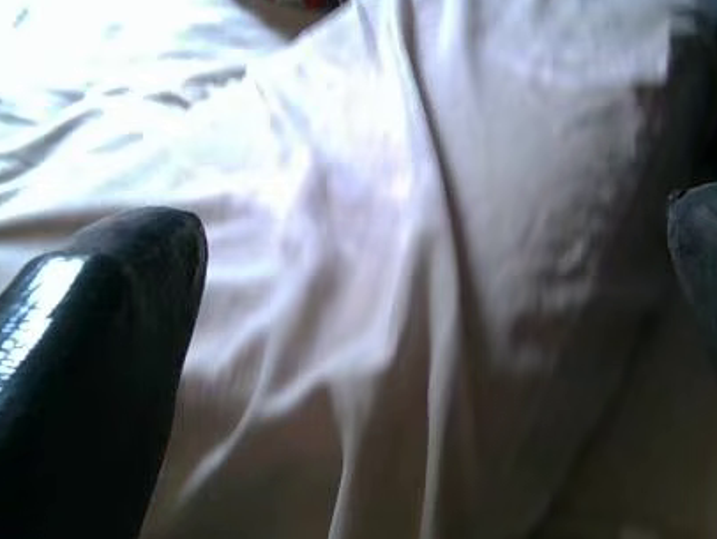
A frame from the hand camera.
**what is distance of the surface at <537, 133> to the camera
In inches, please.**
18.5 in.

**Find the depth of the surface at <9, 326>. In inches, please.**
2.7 in.

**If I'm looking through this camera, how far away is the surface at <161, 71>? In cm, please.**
82.2 cm.

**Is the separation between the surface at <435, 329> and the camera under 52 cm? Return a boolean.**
True

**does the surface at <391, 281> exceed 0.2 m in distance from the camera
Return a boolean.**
True

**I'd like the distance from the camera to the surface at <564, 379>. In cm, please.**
36.4 cm.

